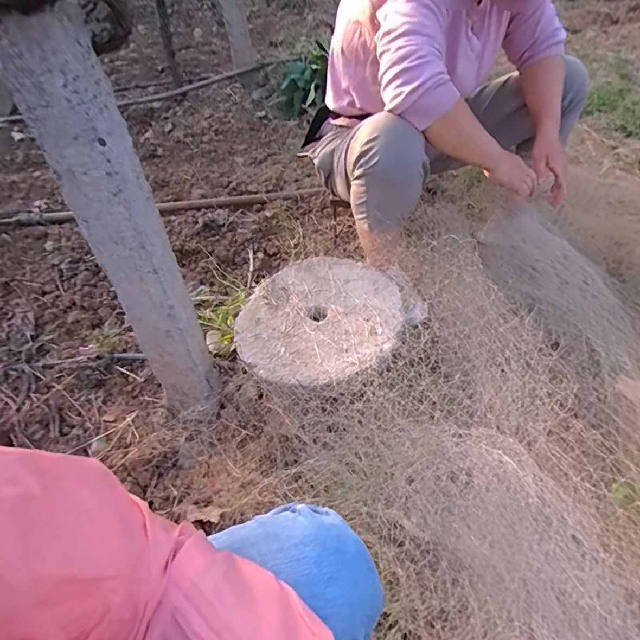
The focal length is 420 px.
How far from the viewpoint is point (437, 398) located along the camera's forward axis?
720 mm

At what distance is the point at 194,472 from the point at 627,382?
77.2cm

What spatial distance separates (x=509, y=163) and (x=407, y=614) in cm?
79.1

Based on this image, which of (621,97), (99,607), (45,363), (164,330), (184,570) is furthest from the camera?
(621,97)

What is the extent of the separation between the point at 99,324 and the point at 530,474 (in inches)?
41.80

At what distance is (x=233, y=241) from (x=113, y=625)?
122.7 centimetres

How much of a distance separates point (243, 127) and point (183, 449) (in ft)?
4.84

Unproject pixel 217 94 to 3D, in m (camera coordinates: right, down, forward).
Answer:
(-0.497, -1.095, 2.048)

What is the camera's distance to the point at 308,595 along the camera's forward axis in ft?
1.02

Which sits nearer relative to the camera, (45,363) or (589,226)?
(45,363)

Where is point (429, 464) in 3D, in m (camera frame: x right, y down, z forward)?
(0.180, 0.239, 0.696)

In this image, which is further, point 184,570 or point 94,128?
point 94,128

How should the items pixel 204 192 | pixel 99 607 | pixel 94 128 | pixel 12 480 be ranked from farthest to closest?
pixel 204 192 > pixel 94 128 > pixel 99 607 > pixel 12 480

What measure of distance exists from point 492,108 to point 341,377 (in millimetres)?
754

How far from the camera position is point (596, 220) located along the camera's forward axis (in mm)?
1254

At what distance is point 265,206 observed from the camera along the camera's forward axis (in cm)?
145.5

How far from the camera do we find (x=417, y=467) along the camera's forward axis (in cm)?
69.9

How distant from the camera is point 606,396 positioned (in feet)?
2.14

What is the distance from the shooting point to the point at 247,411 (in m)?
0.84

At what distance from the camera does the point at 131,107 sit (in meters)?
1.97

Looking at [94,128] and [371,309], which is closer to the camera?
[94,128]

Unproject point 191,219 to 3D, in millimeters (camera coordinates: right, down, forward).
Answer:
(-440, -345, 1444)

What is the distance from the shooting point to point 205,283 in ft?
4.14
